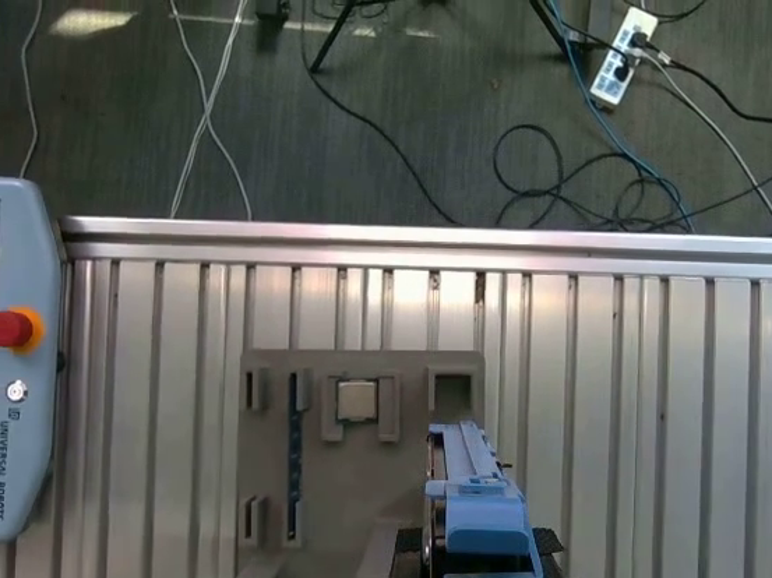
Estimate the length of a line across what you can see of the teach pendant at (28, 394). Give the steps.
Real size ≈ 27.8 cm
Edge pixels: (28, 180), (28, 518)
Apparent size = 518 − 180 = 338 px
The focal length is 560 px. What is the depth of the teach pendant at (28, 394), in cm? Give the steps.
Depth = focal length × real size ÷ apparent size = 560 × 27.8 ÷ 338 = 46.1 cm
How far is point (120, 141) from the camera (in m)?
1.347
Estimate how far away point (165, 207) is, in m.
1.341
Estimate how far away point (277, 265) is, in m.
0.484
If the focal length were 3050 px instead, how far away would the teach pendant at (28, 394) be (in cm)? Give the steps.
Depth = focal length × real size ÷ apparent size = 3050 × 27.8 ÷ 338 = 250.9 cm
